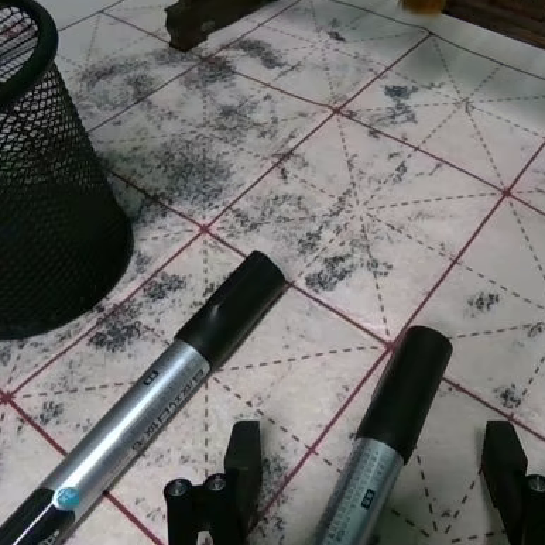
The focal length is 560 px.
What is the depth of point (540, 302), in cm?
22.2
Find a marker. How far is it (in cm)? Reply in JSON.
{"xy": [31, 534], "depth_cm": 15.8}
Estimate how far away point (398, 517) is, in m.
0.173
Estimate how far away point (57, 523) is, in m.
0.162
